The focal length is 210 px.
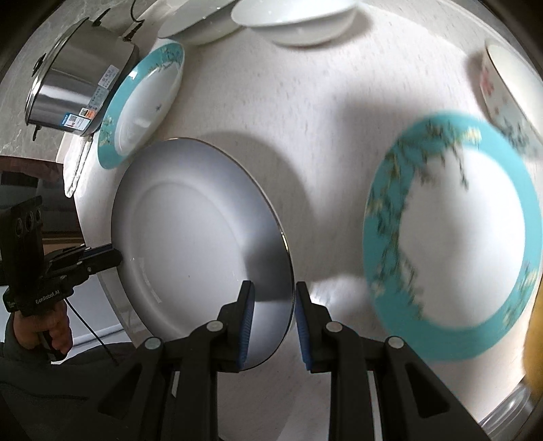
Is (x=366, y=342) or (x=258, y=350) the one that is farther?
(x=258, y=350)

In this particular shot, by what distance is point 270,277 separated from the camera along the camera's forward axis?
0.401 ft

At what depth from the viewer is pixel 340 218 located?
13.8 centimetres

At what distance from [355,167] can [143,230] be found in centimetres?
19.1

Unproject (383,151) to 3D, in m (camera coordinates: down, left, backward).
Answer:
(-0.060, -0.080, -0.125)

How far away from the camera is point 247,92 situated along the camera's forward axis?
0.535ft

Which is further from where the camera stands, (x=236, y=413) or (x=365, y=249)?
(x=236, y=413)

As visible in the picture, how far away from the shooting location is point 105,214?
0.816 feet

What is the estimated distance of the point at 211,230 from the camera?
0.141 metres

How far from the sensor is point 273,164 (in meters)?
0.154

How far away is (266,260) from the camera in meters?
0.124

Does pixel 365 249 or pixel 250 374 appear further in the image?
pixel 250 374

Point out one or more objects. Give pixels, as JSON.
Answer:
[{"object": "steel cooker", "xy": [78, 78]}]

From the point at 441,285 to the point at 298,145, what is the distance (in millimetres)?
151

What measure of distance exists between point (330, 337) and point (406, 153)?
125 mm

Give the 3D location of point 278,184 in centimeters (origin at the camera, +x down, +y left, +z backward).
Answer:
(-3.9, -0.5, -15.3)

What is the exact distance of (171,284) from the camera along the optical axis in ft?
0.546

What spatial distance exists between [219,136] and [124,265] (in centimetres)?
17.0
